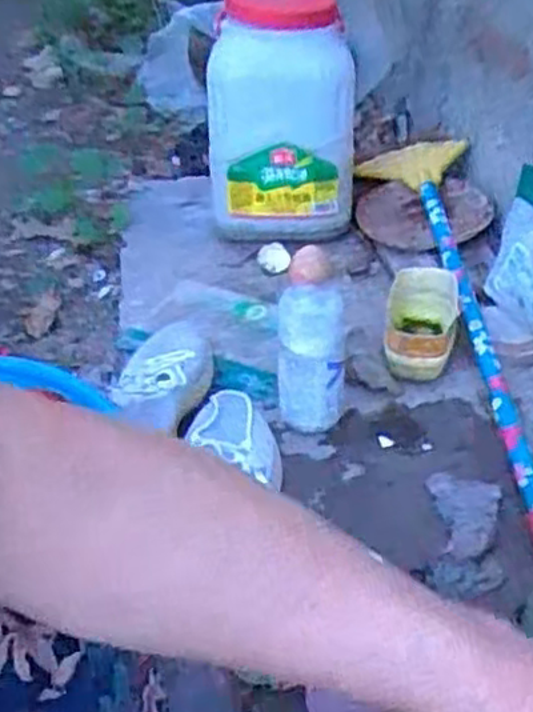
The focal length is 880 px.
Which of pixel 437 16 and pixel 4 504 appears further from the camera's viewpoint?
pixel 437 16

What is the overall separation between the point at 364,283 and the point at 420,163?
0.24 m

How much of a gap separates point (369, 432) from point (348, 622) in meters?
0.65

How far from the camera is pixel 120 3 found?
2.11 metres

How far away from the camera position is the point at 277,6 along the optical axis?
3.543 ft

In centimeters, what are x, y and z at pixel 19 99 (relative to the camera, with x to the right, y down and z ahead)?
(-52.6, -54.6, 186.1)

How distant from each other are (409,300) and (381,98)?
27.25 inches

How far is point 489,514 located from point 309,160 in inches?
21.21

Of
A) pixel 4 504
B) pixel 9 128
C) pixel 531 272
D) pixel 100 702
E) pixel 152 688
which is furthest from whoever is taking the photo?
pixel 9 128

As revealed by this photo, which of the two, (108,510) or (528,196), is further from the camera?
(528,196)

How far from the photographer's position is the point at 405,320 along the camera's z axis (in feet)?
3.50

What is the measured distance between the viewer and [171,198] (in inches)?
54.55

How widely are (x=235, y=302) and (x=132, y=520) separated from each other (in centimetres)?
85.8

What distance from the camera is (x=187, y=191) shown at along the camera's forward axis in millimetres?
1391

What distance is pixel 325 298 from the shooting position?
83.6 cm

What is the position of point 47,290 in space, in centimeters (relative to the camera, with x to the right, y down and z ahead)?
(-32.1, -9.7, 129.0)

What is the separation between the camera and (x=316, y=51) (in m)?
1.05

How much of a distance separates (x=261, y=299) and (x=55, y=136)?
714 mm

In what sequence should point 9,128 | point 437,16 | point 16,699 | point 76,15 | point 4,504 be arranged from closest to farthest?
point 4,504 → point 16,699 → point 437,16 → point 9,128 → point 76,15

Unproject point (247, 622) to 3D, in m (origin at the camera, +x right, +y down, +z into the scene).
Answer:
(-0.006, 0.084, 0.283)

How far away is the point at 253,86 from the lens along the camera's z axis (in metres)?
1.11

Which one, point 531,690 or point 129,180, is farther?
point 129,180

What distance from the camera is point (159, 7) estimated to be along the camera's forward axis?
179.8 cm
